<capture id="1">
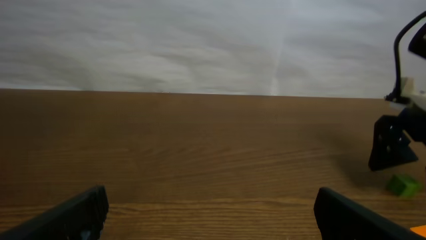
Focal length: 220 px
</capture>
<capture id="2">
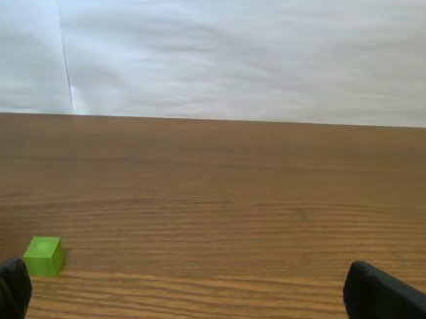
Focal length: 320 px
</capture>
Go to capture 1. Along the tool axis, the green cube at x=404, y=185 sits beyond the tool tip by 8.0 inches.
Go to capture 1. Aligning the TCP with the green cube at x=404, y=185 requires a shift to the right.
